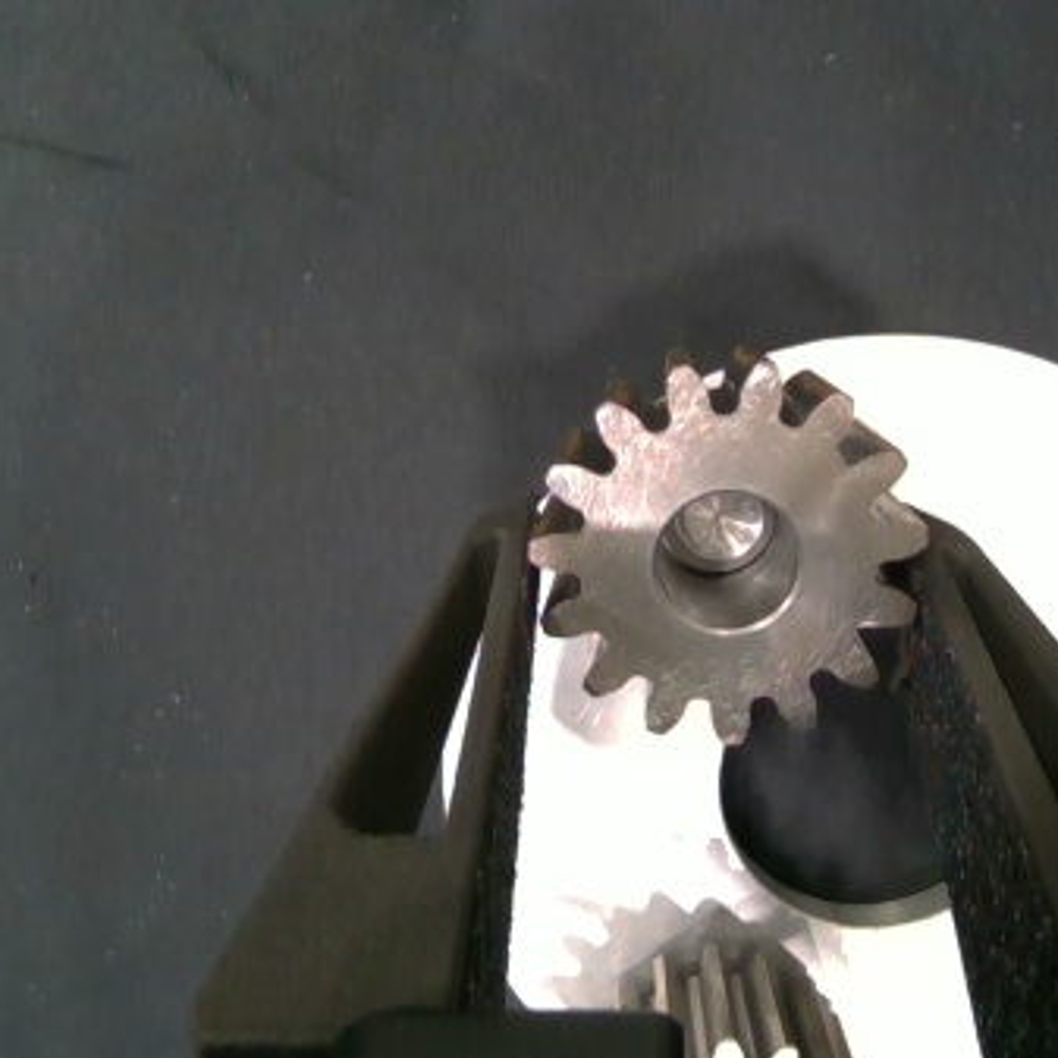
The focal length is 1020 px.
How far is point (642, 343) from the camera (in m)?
0.156
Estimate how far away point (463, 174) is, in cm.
15.1
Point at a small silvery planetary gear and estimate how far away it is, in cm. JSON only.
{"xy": [736, 532], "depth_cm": 11.9}
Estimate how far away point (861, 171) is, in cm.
15.2
